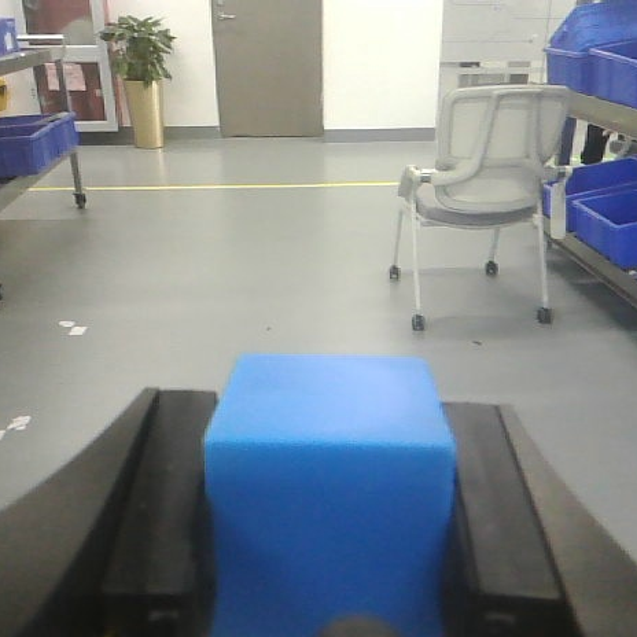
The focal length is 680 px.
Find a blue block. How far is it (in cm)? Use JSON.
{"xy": [331, 449], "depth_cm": 8.9}
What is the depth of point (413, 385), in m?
0.10
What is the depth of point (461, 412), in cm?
10.5
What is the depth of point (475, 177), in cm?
222.4
